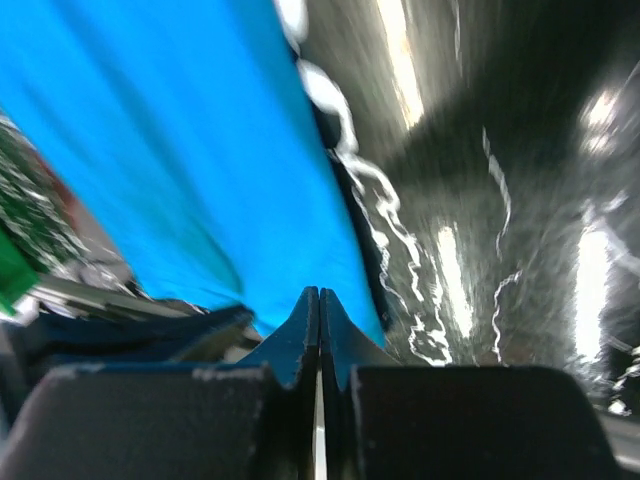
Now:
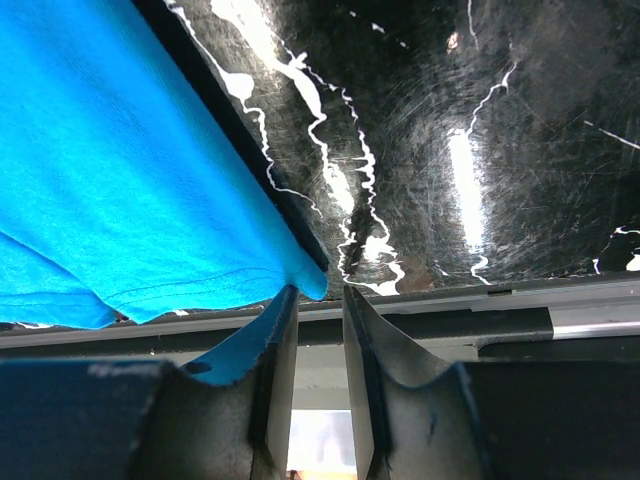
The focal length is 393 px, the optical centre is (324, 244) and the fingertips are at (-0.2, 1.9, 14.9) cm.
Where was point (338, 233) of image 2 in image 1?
[412, 320]
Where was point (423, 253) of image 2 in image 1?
[465, 350]
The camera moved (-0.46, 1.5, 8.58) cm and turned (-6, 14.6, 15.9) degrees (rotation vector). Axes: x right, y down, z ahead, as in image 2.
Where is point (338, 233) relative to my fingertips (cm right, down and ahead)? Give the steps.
Match in image 1: (412, 320)
Lens distortion: small
Corrected for the turn = (412, 320) rotated by (6, -14.6, -15.9) degrees = (322, 264)
Parallax in y = 264 − 233 = 31 px
Pixels from centre = 264 − 244 = 20 px
Depth = (focal length × move down − pixels from centre × move ahead) ÷ parallax = (393 × 1.5 − 20 × 8.58) ÷ 31 = (589.5 − 171.6) ÷ 31 = 417.9 ÷ 31 = 13.5 cm
Right of the camera = (x − centre x) × depth ÷ focal length = (338 − 324) × 13.5 ÷ 393 = 0.5 cm
Down from the camera = (y − centre y) × depth ÷ focal length = (233 − 244) × 13.5 ÷ 393 = -0.4 cm
Offset = (right, down, depth) − fingertips = (0.5, -0.4, 13.5) − (-0.2, 1.9, 14.9) = (0.7, -2.3, -1.4) cm
Between the fingers? no
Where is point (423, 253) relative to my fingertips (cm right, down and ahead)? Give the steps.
Match in image 1: (465, 350)
Lens distortion: small
Corrected for the turn = (465, 350) rotated by (6, -14.6, -15.9) degrees = (375, 276)
Parallax in x = 375 − 423 = -48 px
Pixels from centre = 375 − 324 = 51 px
Depth = (focal length × move right − pixels from centre × move ahead) ÷ parallax = (393 × (-0.46) − 51 × 8.58) ÷ (-48) = (-180.78 − 437.58) ÷ (-48) = -618.36 ÷ (-48) = 12.9 cm
Right of the camera = (x − centre x) × depth ÷ focal length = (423 − 324) × 12.9 ÷ 393 = 3.2 cm
Down from the camera = (y − centre y) × depth ÷ focal length = (253 − 244) × 12.9 ÷ 393 = 0.3 cm
Offset = (right, down, depth) − fingertips = (3.2, 0.3, 12.9) − (-0.2, 1.9, 14.9) = (3.4, -1.6, -2.0) cm
Between the fingers? no
